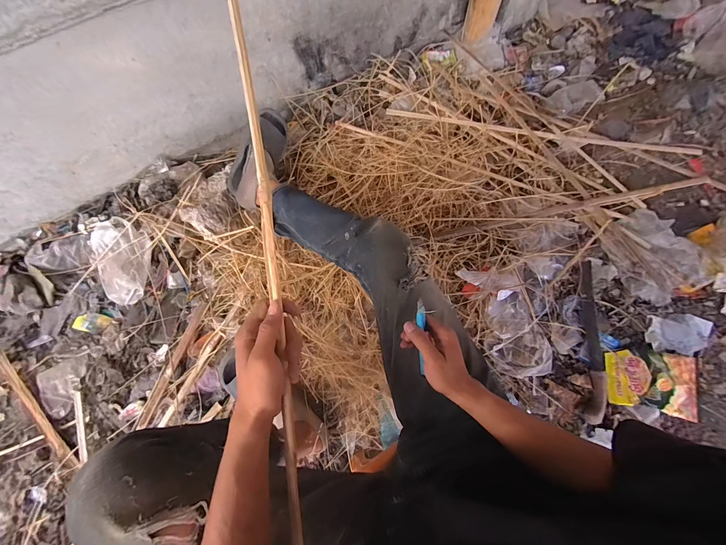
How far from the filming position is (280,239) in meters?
0.88

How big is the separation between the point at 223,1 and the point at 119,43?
24.4 centimetres

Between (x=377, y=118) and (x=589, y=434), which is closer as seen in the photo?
(x=589, y=434)

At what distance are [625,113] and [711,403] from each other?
2.710 feet

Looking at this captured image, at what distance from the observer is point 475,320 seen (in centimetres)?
82.9

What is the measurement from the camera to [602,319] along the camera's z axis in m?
0.81

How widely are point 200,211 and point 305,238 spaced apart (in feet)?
1.07

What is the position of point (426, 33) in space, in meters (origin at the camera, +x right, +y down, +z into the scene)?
(0.213, -0.805, 1.053)

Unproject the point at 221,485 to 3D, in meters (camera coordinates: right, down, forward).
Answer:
(-0.143, 0.216, 0.316)

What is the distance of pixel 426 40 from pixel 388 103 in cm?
27.0

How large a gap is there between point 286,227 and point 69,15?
0.56m

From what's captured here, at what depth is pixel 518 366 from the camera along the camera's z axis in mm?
784

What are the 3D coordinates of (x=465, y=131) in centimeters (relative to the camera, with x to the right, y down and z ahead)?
(32.6, -44.7, 98.9)

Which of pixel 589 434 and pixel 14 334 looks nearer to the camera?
pixel 589 434

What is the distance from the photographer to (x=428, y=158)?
949mm

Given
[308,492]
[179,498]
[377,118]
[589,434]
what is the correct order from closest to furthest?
1. [179,498]
2. [308,492]
3. [589,434]
4. [377,118]

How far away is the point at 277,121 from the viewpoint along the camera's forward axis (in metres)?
0.91

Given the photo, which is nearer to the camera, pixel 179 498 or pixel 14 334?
pixel 179 498

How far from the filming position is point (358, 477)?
49.5cm

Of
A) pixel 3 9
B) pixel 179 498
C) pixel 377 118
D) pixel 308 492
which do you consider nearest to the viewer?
pixel 179 498

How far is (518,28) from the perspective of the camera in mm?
1131

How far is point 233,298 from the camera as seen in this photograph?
0.87 m

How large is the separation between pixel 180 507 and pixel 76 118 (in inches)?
34.96
